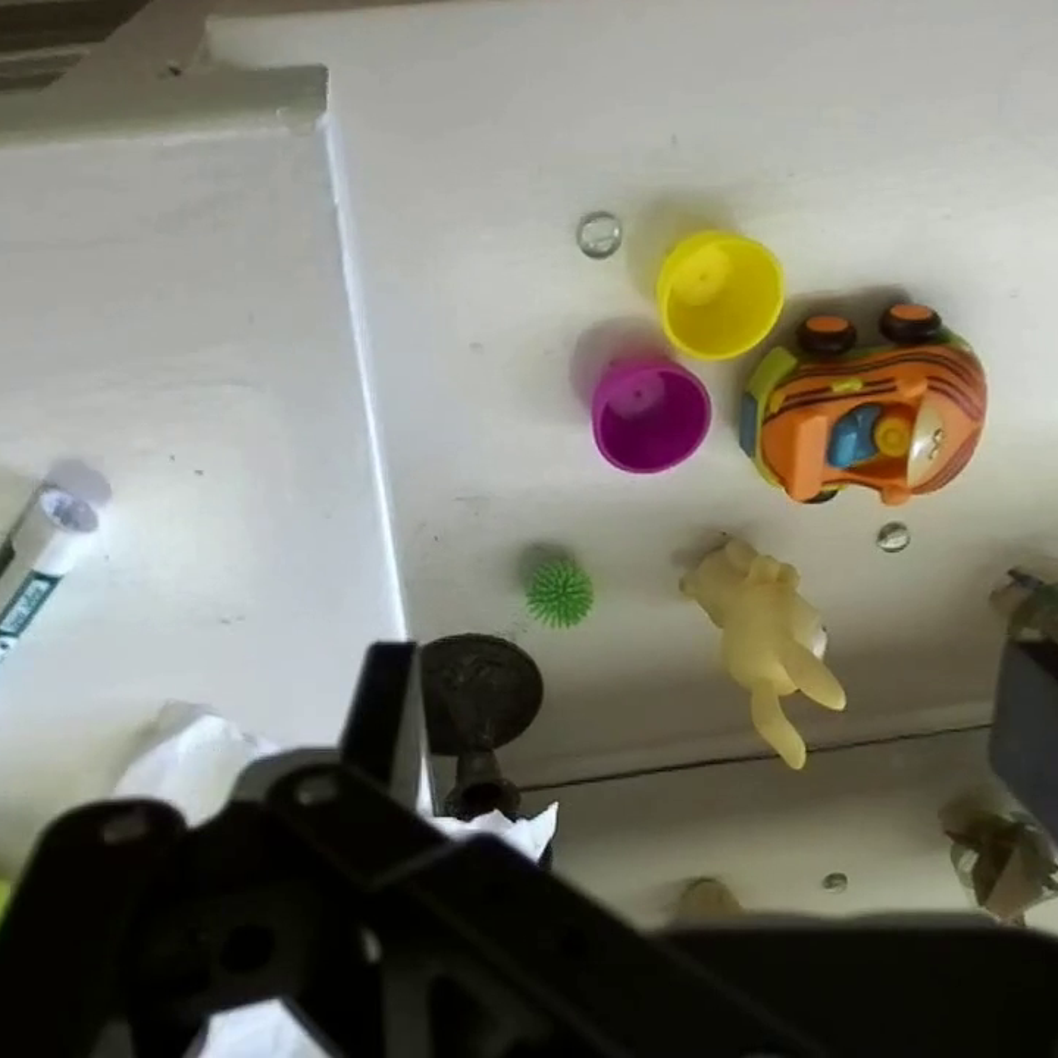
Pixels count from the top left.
(1) Can the hand, opened 1.7 inches, get around the purple cup? Answer yes or no.
Solution: No.
